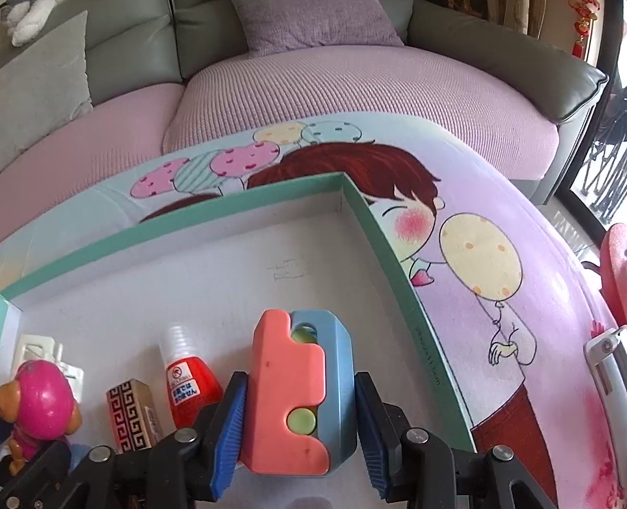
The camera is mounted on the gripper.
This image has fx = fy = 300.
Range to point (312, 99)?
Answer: Roughly 0.370 m.
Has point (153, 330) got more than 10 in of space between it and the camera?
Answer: No.
